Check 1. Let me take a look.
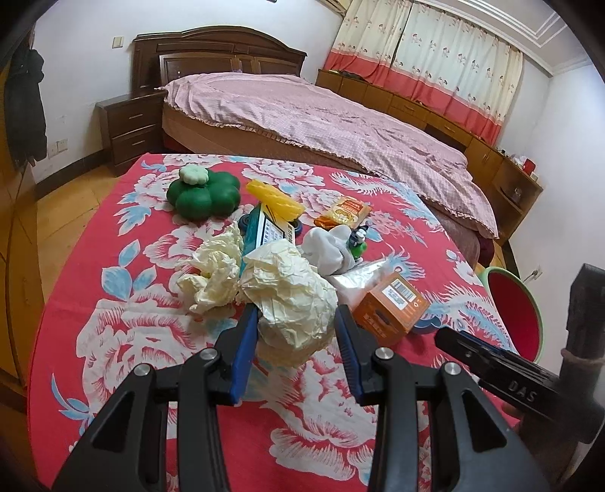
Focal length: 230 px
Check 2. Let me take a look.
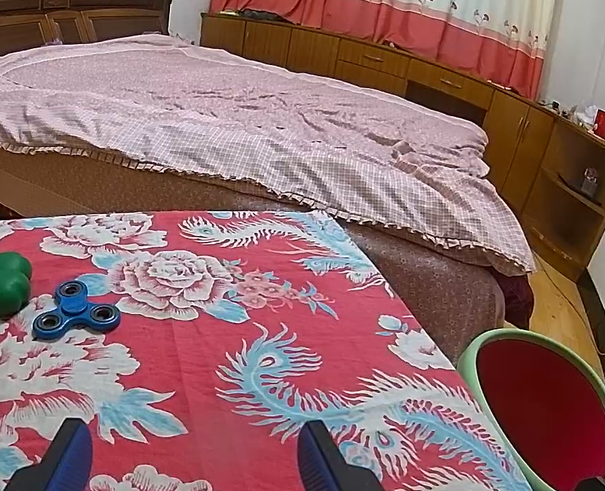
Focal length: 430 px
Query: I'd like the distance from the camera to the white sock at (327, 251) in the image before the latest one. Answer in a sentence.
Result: It's about 18.5 centimetres away.
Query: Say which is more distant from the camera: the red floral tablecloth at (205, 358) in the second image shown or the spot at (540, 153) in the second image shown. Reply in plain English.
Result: The spot at (540, 153) in the second image shown, I'd say.
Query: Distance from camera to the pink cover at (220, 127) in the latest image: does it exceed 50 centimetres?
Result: Yes.
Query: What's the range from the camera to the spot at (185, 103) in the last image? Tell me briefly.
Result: About 129.9 centimetres.
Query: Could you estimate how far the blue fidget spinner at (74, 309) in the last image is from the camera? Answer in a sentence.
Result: The camera is 30.7 centimetres from the blue fidget spinner at (74, 309) in the last image.
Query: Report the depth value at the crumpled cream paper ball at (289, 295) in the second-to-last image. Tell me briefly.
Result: Approximately 11.3 centimetres.
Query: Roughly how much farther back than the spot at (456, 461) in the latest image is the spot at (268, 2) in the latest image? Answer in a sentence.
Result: It's 276.0 centimetres farther away.
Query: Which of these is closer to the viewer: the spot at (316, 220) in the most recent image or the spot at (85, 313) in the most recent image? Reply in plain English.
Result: Should be the spot at (85, 313) in the most recent image.
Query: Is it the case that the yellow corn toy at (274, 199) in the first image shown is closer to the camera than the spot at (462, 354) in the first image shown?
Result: No.
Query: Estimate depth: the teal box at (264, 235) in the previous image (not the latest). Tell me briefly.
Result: 19.6 centimetres from the camera.
